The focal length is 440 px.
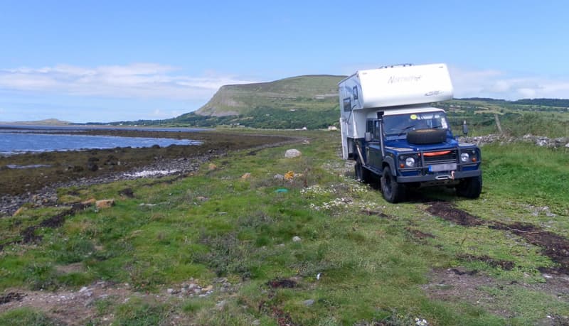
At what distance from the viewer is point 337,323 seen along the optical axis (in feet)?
17.3

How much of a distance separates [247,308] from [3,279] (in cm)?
442

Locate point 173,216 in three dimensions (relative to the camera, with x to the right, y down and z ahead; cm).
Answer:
(-288, 138, 1137)

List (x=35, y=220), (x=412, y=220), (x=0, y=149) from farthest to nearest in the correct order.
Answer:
1. (x=0, y=149)
2. (x=35, y=220)
3. (x=412, y=220)

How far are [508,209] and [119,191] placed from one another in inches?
576

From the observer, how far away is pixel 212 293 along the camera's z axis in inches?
258

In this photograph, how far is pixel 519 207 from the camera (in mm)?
11492

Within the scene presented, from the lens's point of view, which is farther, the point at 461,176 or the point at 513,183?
the point at 513,183

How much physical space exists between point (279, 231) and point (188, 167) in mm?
20601

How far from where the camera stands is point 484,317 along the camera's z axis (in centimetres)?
522

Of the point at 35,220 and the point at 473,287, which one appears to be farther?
the point at 35,220

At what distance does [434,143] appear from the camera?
1264 cm

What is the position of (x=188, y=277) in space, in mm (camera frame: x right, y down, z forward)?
(-1587, 1886, 7246)

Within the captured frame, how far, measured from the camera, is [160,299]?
639 centimetres

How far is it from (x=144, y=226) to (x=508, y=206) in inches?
369

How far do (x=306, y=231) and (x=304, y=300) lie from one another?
350 centimetres

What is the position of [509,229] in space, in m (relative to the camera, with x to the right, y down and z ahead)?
(4.83, 1.42, 9.44)

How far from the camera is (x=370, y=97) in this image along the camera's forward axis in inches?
563

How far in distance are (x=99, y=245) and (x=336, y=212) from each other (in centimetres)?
576

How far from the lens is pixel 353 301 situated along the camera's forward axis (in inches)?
229

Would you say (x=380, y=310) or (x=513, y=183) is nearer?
(x=380, y=310)

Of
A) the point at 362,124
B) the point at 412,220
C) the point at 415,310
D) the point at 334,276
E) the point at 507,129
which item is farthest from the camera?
the point at 507,129

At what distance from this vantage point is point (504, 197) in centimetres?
1284
